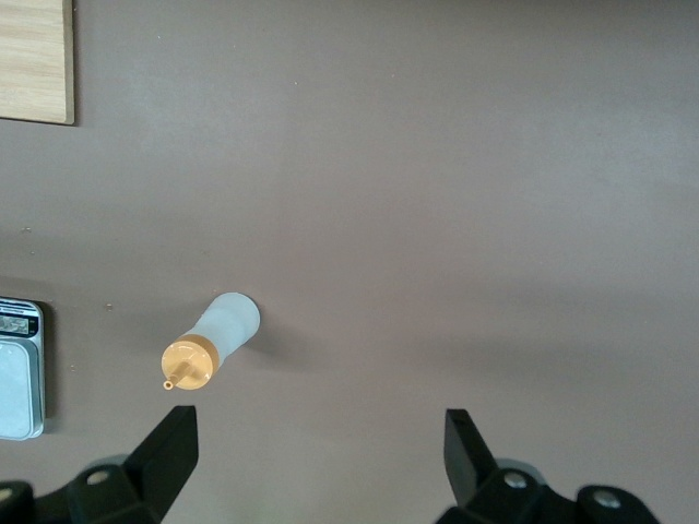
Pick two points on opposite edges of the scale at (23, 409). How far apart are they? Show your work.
True span: about 19.6 cm
Opposite edges: (22, 300), (22, 439)
Apparent span = 439 - 300 = 139 px
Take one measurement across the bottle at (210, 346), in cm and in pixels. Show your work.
True span: about 4.8 cm
Opposite edges: (192, 328), (224, 359)
Apparent span = sqrt((224 - 192)^2 + (359 - 328)^2) = 45 px
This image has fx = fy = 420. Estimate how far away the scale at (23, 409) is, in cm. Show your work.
Depth = focal length * true span / apparent span = 420 * 19.6 / 139 = 59.2 cm
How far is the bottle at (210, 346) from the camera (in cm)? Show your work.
Depth = focal length * true span / apparent span = 420 * 4.8 / 45 = 44.8 cm
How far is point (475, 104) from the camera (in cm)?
51.1
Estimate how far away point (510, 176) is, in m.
0.525
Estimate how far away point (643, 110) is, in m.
0.504
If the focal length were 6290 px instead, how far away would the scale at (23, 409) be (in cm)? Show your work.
Depth = focal length * true span / apparent span = 6290 * 19.6 / 139 = 886.9 cm
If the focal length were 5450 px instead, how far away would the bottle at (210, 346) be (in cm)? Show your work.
Depth = focal length * true span / apparent span = 5450 * 4.8 / 45 = 581.3 cm
